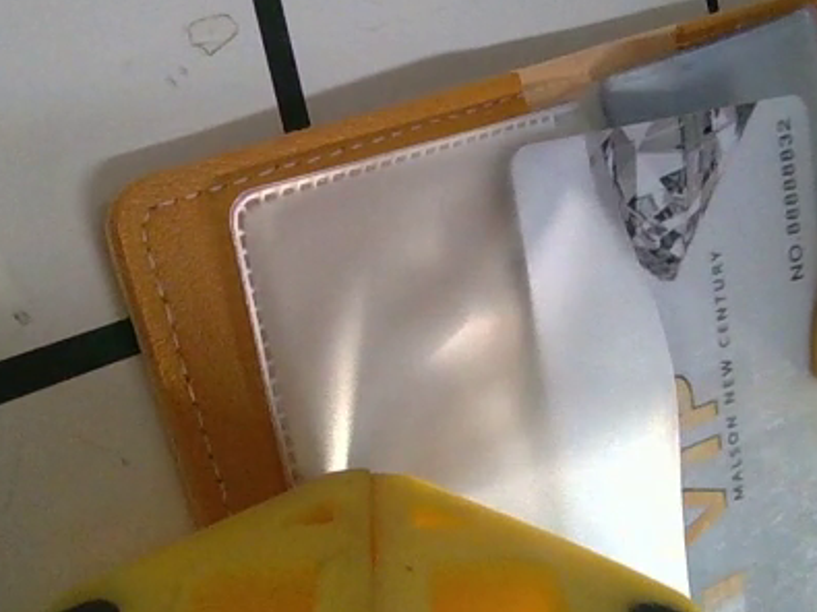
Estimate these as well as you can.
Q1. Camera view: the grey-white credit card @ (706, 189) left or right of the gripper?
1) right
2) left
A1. 1

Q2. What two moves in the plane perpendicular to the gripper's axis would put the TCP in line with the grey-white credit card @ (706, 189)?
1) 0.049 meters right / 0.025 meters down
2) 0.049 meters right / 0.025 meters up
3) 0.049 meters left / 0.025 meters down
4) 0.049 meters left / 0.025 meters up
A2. 2

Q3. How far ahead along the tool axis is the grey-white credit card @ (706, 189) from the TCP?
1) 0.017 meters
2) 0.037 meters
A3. 2

